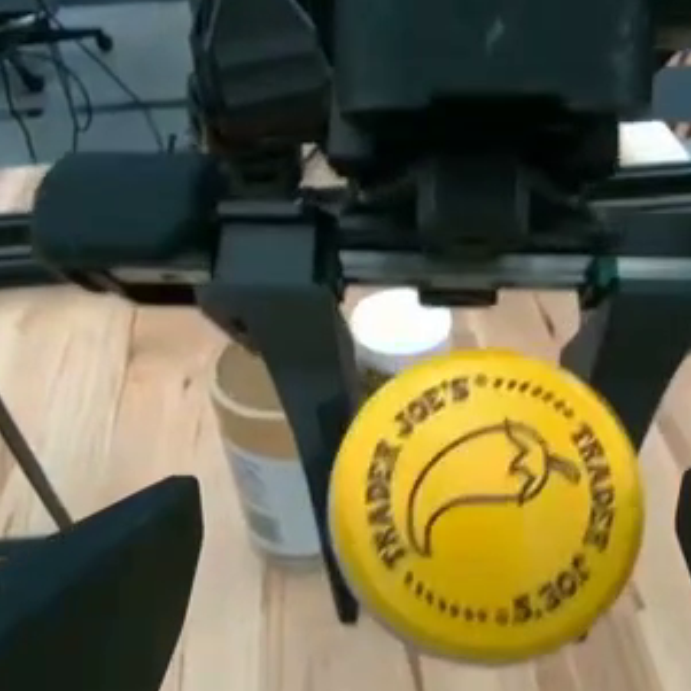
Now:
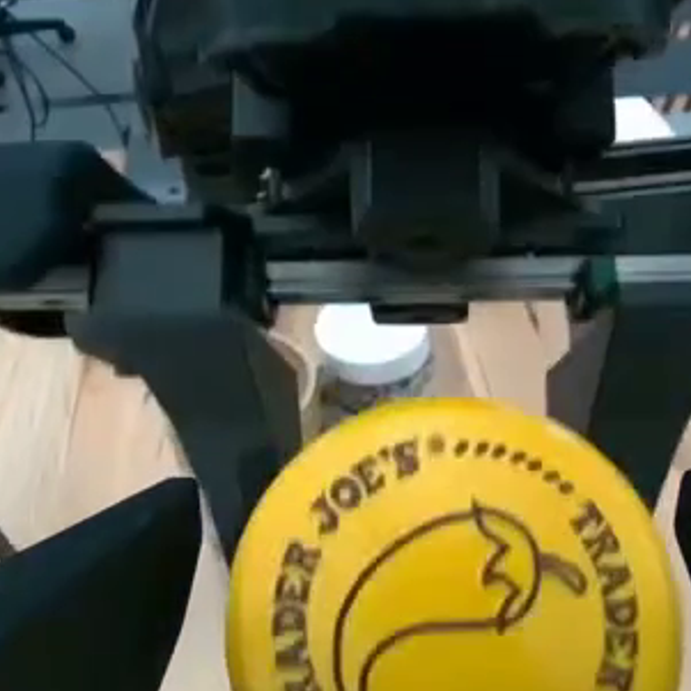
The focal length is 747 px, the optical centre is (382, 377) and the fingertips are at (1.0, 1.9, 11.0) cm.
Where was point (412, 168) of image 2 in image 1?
[466, 185]
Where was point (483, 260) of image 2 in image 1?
[512, 256]
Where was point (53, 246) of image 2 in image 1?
[189, 232]
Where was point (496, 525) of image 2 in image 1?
[520, 435]
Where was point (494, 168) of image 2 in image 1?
[526, 188]
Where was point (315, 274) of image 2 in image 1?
[379, 261]
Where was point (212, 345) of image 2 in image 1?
[304, 311]
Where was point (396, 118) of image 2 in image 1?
[454, 147]
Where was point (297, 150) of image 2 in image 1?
[376, 167]
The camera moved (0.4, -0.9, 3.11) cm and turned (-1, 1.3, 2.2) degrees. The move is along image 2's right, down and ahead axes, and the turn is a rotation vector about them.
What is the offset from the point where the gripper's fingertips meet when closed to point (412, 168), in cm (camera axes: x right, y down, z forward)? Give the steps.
Same point in image 1: (466, 185)
Lens distortion: too large to triangulate
Depth: about 11.0 cm
Right of the camera = (x - centre x) * depth / focal length = (412 - 382) * 11.0 / 747 = 0.4 cm
Down from the camera = (y - centre y) * depth / focal length = (168 - 377) * 11.0 / 747 = -3.1 cm
From the fingertips = (right, down, depth) - fingertips = (0.4, -3.1, 11.0) - (1.0, 1.9, 11.0) = (-0.6, -5.0, 0.0) cm
Between the fingers? no
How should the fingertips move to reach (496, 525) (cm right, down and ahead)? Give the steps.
Same point in image 1: (520, 435)
Lens distortion: small
With the camera's turn undone = (520, 435) rotated by (1, -1.3, -2.2) degrees = (504, 417)
Disparity in y = 417 - 525 = -108 px
Pixels from centre = 417 - 377 = 40 px
Depth = (focal length * move down - pixels from centre * move ahead) / disparity = (747 * (-0.9) - 40 * 3.11) / (-108) = (-672.3 - 124.4) / (-108) = -796.7 / (-108) = 7.4 cm
Right of the camera = (x - centre x) * depth / focal length = (496 - 382) * 7.4 / 747 = 1.1 cm
Down from the camera = (y - centre y) * depth / focal length = (525 - 377) * 7.4 / 747 = 1.5 cm
From the fingertips = (right, down, depth) - fingertips = (1.1, 1.5, 7.4) - (1.0, 1.9, 11.0) = (0.1, -0.4, -3.6) cm
Between the fingers? maybe
